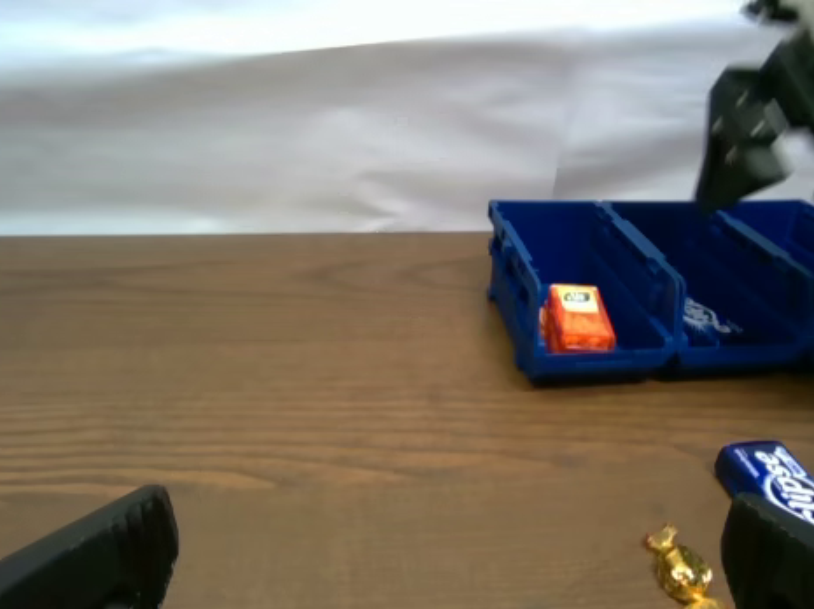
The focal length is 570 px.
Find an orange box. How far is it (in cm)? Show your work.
Position in the image: (576, 326)
Opposite edges: (541, 318), (608, 318)
Size in the image = 608 - 541 = 67 px
Physical size: about 4.5 cm
Distance from the camera = focal length * physical size / size in the image = 570 * 4.5 / 67 = 38.3 cm
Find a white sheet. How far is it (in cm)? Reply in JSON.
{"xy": [102, 116], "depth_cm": 52.2}
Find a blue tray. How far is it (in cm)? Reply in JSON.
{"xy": [758, 287], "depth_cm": 42.8}
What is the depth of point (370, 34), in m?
0.50
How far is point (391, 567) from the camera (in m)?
0.28
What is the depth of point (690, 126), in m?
0.57
